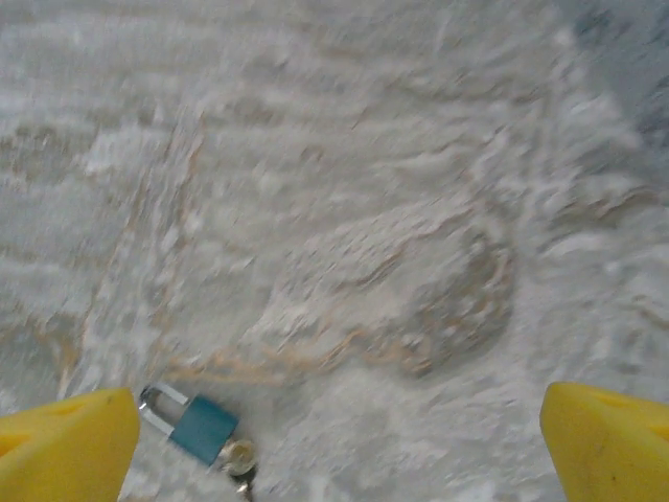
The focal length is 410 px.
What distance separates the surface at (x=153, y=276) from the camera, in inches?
9.1

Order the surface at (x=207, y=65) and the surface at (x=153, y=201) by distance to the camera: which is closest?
surface at (x=153, y=201)

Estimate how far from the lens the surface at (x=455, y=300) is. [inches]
9.4

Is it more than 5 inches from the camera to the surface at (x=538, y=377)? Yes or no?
yes

